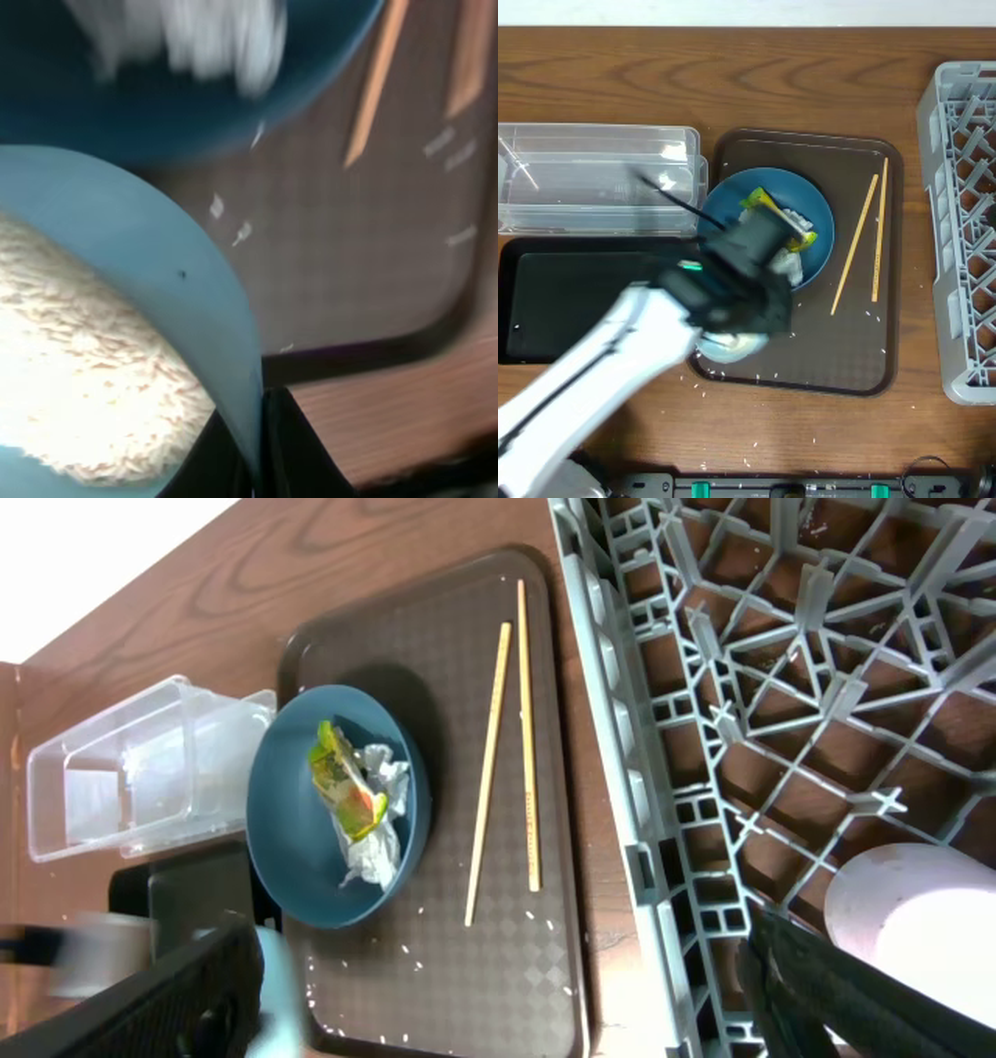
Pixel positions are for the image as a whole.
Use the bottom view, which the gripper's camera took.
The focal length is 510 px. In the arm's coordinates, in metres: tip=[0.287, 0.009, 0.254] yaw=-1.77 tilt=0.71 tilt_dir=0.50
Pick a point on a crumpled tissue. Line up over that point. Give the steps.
Crumpled tissue: pixel (373, 834)
Going straight down, the gripper lands at: (691, 867)
Error right in the picture ~ -0.235 m
Error up in the picture ~ 0.017 m
Picture right, in the arm's axes = (cos(yaw), sin(yaw)) = (cos(-1.77), sin(-1.77)) = (-0.198, -0.980)
Picture up, in the arm's axes = (-sin(yaw), cos(yaw)) = (0.980, -0.198)
Move = error right * picture right + error up * picture up = -0.235 * (-0.198, -0.980) + 0.017 * (0.980, -0.198) = (0.063, 0.227) m
Goal = tip + move = (0.287, 0.009) + (0.063, 0.227) = (0.350, 0.236) m
Distance to move = sqrt(0.063**2 + 0.227**2) = 0.236 m
Lined up to begin with (within 0.02 m)? 0.236 >= 0.02, so no
